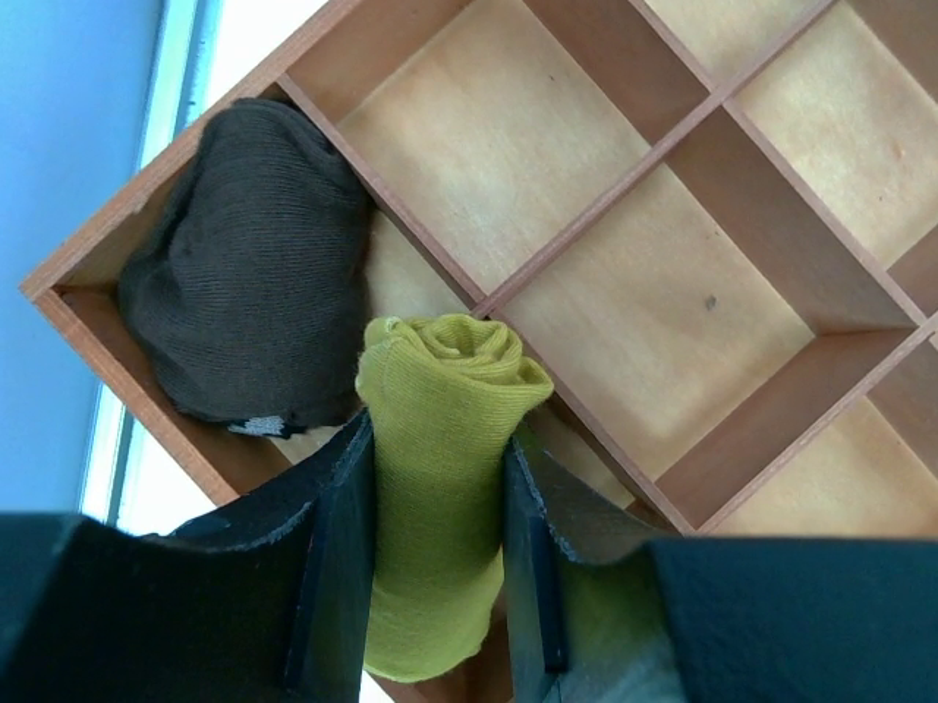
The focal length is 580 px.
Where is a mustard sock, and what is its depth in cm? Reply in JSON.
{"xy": [447, 387], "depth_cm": 11.4}
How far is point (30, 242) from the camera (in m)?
0.189
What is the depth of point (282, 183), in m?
0.149
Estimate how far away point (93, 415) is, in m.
0.209
